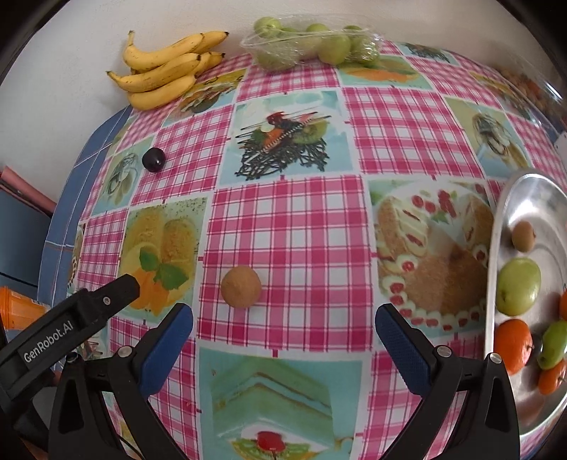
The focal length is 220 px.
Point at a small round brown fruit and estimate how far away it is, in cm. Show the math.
Pixel: (241, 286)
Edge pixels: (241, 265), (241, 308)
Size in pixels = 308 - 265 = 43 px
True size: about 2.6 cm
Depth = focal length * true size / size in pixels = 220 * 2.6 / 43 = 13.3 cm
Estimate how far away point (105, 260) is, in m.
0.20
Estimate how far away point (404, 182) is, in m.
0.14
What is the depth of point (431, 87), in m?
0.16
